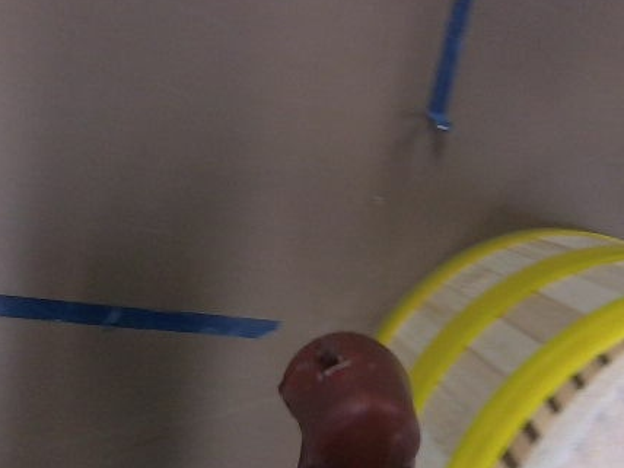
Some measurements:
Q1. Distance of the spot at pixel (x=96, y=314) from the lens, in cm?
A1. About 31.6 cm.

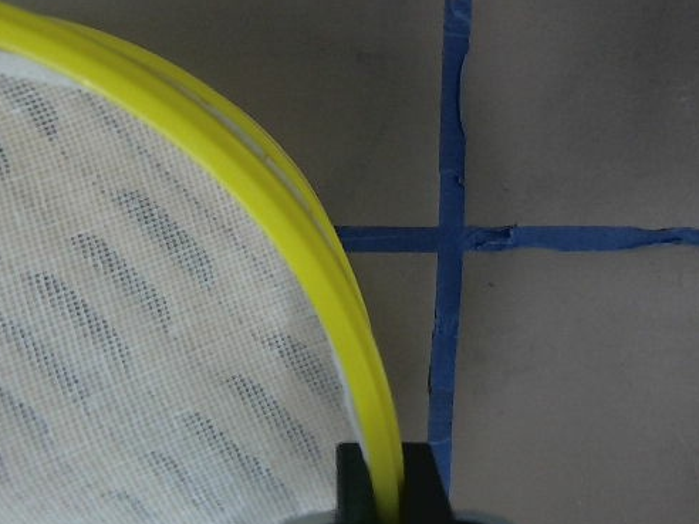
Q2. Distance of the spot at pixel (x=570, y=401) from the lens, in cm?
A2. About 27.6 cm.

